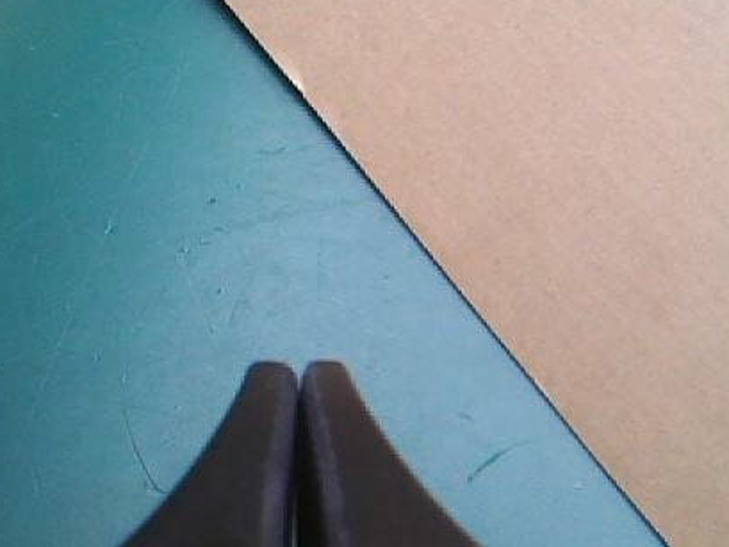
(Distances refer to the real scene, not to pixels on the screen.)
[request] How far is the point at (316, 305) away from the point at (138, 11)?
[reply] Approximately 10 centimeters
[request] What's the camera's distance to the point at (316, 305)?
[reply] Approximately 22 centimeters
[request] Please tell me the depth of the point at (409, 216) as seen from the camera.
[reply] Approximately 23 centimeters
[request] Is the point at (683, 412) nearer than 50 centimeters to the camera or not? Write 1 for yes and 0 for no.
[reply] 1
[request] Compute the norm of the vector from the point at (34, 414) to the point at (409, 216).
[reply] Approximately 10 centimeters
